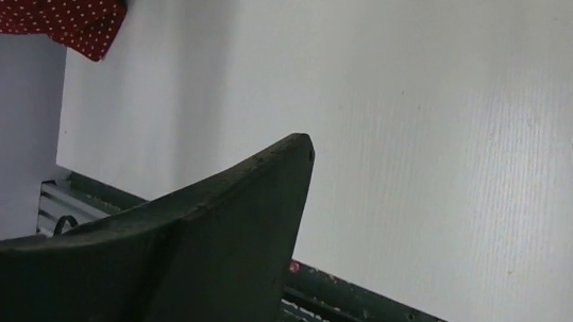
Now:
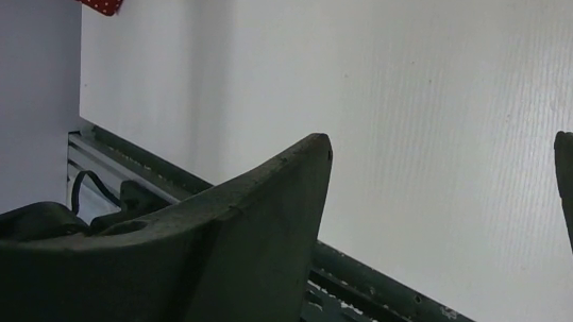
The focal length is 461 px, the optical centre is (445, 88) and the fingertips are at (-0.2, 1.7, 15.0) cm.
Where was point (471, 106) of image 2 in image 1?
[457, 127]
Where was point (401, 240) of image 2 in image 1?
[393, 259]
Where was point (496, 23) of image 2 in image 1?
[477, 54]
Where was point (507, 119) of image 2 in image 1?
[490, 137]
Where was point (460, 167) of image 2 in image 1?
[449, 183]
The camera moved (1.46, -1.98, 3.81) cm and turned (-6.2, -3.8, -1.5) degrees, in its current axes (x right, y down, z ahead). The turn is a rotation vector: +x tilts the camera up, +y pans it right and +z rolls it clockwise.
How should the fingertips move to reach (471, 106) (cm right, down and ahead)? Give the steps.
Same point in image 1: (457, 127)
Lens distortion: small
Without the rotation = (457, 127) rotated by (6.2, 3.8, 1.5) degrees = (487, 78)
Parallax in y = 78 - 106 = -28 px
Pixels from centre = 78 - 88 = -10 px
Depth = (focal length * move down - pixels from centre * move ahead) / parallax = (461 * (-1.98) - (-10) * 3.81) / (-28) = (-912.78 - (-38.1)) / (-28) = -874.68 / (-28) = 31.2 cm
Right of the camera = (x - centre x) * depth / focal length = (471 - 445) * 31.2 / 461 = 1.8 cm
Down from the camera = (y - centre y) * depth / focal length = (106 - 88) * 31.2 / 461 = 1.2 cm
From the fingertips = (right, down, depth) - fingertips = (1.8, 1.2, 31.2) - (-0.2, 1.7, 15.0) = (2.0, -0.5, 16.2) cm
If I closed now, would that point be between the fingertips? no
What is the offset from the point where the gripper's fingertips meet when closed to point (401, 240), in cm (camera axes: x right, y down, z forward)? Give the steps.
Same point in image 1: (393, 259)
Lens distortion: small
Without the rotation = (393, 259) rotated by (6.2, 3.8, 1.5) degrees = (421, 203)
Parallax in y = 203 - 240 = -37 px
Pixels from centre = 203 - 88 = 115 px
Depth = (focal length * move down - pixels from centre * move ahead) / parallax = (461 * (-1.98) - 115 * 3.81) / (-37) = (-912.78 - 438.15) / (-37) = -1350.93 / (-37) = 36.5 cm
Right of the camera = (x - centre x) * depth / focal length = (401 - 445) * 36.5 / 461 = -3.5 cm
Down from the camera = (y - centre y) * depth / focal length = (240 - 88) * 36.5 / 461 = 12.0 cm
From the fingertips = (right, down, depth) - fingertips = (-3.5, 12.0, 36.5) - (-0.2, 1.7, 15.0) = (-3.3, 10.3, 21.5) cm
If I closed now, would that point be between the fingertips? no
